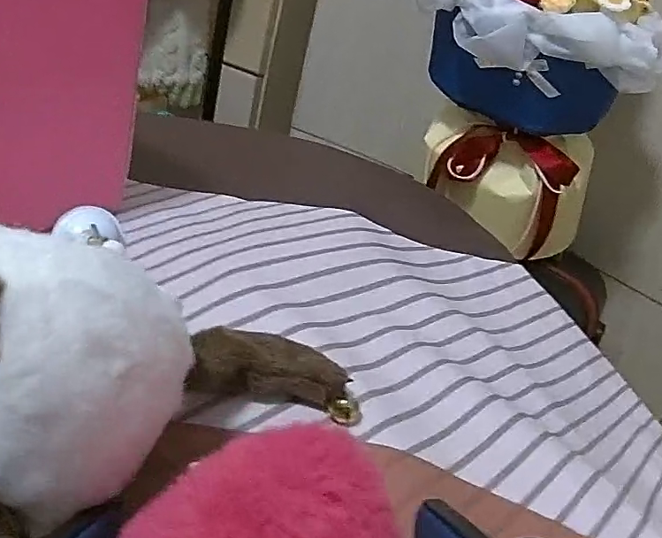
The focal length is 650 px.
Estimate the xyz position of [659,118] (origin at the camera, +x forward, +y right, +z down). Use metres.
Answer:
(0.729, 0.405, -0.196)

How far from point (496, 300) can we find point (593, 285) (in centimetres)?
46.5

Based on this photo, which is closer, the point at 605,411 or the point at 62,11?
the point at 62,11

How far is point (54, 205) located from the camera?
27.0 cm

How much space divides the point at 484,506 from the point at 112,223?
0.449ft

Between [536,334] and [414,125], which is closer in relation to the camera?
[536,334]

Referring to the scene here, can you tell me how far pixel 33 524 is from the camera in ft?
0.369

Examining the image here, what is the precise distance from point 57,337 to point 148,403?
23 millimetres

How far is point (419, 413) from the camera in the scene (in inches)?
8.76

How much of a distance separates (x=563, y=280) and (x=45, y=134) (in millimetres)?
592

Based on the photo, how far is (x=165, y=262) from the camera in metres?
0.267

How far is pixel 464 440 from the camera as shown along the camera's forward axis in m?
0.217

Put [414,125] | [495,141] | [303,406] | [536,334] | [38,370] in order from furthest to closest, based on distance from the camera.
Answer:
[414,125] > [495,141] > [536,334] > [303,406] > [38,370]

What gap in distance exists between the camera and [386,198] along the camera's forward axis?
41.8 cm

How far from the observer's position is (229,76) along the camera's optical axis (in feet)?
4.065

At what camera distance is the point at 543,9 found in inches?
21.11

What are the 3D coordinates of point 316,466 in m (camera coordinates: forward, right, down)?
(0.126, -0.003, 0.039)

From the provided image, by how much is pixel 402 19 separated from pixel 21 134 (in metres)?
0.750

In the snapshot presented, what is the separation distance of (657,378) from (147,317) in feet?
2.764

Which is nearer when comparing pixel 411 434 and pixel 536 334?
pixel 411 434

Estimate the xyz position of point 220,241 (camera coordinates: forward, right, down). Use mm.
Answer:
(290, -49, -13)

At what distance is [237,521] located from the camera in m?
0.120

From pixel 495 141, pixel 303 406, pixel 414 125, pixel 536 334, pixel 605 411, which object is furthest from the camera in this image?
pixel 414 125
